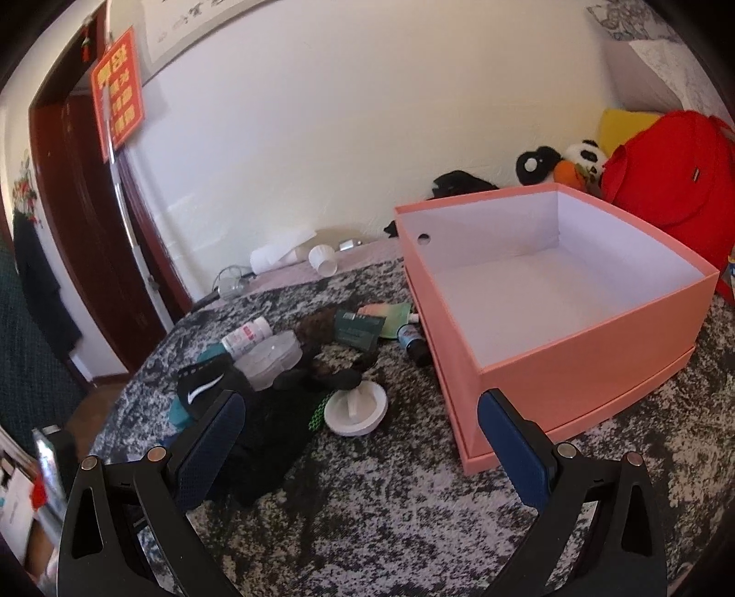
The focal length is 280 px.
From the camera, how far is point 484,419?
0.098 meters

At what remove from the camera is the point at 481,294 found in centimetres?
37.5

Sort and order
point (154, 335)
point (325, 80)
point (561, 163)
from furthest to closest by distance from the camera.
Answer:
1. point (154, 335)
2. point (325, 80)
3. point (561, 163)

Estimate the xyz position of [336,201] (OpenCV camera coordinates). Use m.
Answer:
(-0.063, -0.293, 0.703)

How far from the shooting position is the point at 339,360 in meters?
0.357

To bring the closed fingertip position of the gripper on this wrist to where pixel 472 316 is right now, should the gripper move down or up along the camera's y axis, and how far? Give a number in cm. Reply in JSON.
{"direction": "up", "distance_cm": 3.1}

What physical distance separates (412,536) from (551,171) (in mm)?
679

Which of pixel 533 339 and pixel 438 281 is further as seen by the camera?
pixel 438 281

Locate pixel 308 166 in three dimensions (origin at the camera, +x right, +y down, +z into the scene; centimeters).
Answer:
(-13.6, -37.9, 65.4)

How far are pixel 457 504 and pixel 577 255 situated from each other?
41.9cm

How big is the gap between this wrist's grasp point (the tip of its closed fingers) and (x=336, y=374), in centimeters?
14.0

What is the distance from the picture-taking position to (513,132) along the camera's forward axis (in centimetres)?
53.1

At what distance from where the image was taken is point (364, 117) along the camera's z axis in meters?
0.569

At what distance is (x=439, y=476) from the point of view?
19.4 centimetres

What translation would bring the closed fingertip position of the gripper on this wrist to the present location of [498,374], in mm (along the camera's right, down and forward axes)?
(71, -4, 4)

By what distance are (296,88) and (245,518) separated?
833mm

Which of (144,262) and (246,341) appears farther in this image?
(144,262)

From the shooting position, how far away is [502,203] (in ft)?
1.225

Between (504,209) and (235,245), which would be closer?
(504,209)

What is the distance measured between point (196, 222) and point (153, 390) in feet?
1.937

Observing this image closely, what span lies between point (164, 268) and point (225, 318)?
57.7 centimetres

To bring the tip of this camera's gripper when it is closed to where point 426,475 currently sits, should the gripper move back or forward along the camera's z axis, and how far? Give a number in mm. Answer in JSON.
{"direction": "forward", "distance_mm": 69}

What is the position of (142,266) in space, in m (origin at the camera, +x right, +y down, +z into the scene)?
(-0.769, -0.162, 0.765)

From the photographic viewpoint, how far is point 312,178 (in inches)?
26.46

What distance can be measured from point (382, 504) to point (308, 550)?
7.3 centimetres

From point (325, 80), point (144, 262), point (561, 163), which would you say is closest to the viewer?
point (561, 163)

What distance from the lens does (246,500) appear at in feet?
0.688
